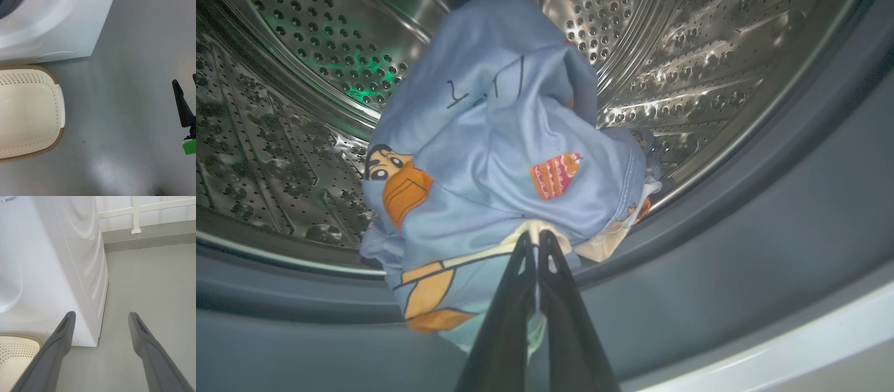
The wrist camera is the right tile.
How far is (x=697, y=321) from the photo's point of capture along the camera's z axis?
0.12 meters

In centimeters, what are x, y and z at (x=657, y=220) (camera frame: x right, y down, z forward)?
(6.9, 0.7, 16.1)

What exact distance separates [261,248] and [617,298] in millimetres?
190

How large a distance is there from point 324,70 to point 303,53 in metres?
0.03

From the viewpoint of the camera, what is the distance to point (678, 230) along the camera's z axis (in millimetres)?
150

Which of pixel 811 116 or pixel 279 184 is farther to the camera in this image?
pixel 279 184

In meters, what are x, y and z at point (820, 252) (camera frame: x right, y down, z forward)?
(0.106, 0.017, 0.098)

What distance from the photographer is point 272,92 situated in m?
0.28

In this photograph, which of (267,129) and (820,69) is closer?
(820,69)

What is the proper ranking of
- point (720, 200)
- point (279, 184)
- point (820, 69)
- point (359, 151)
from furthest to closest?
1. point (359, 151)
2. point (279, 184)
3. point (720, 200)
4. point (820, 69)

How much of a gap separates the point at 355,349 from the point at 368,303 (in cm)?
2.7

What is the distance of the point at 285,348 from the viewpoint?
112 mm

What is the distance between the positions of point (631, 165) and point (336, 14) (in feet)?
1.20

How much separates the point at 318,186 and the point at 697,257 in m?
0.34

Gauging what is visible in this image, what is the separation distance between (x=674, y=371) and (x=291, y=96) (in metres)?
0.45

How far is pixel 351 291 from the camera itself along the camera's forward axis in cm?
14.6

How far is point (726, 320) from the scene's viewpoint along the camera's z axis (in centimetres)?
11.4

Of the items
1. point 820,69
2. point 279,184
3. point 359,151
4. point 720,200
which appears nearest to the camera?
point 820,69

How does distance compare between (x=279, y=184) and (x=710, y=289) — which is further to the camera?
(x=279, y=184)

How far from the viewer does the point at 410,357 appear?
0.13 m

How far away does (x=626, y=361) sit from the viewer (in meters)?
0.12

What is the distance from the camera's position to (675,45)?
1.041 ft

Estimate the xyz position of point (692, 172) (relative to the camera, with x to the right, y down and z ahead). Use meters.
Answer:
(0.088, -0.021, 0.156)
